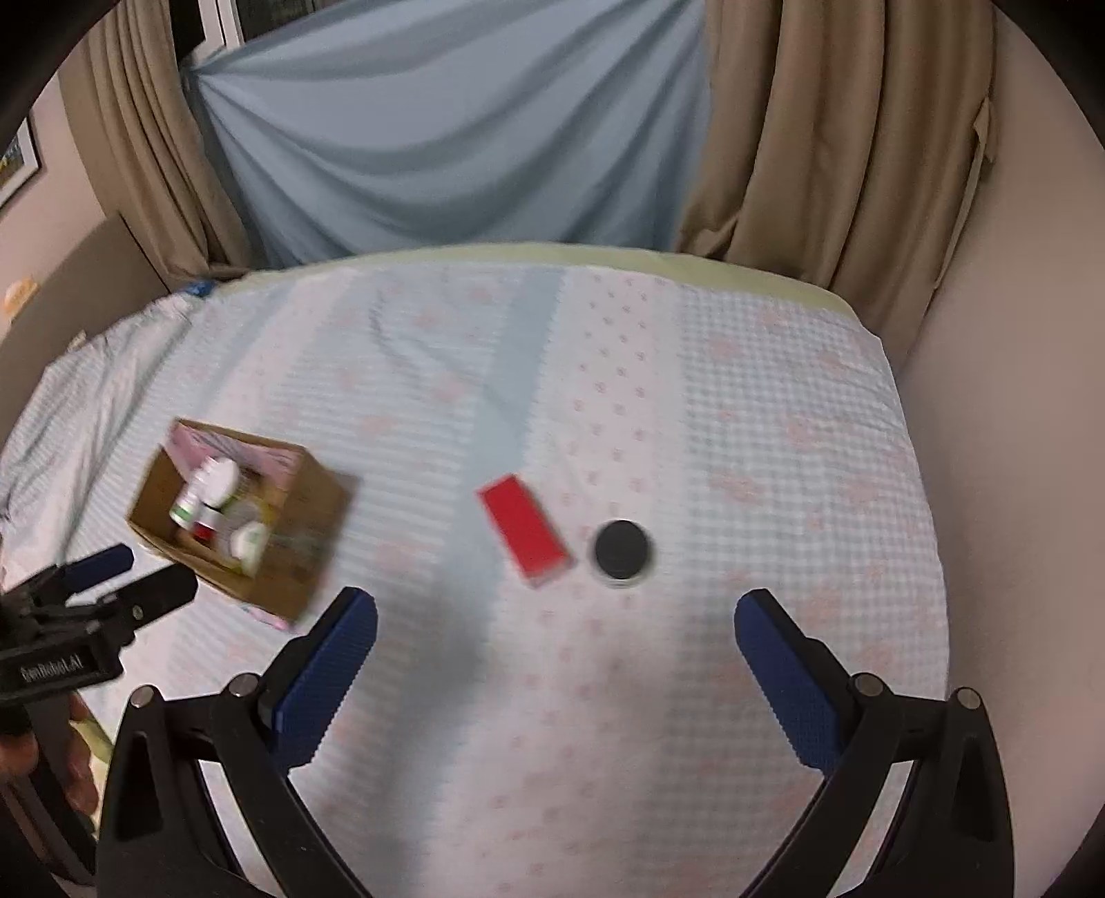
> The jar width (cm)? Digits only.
5.6
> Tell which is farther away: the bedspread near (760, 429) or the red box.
bedspread
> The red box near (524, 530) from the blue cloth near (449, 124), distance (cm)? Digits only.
85.0
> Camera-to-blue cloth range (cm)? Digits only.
65.7
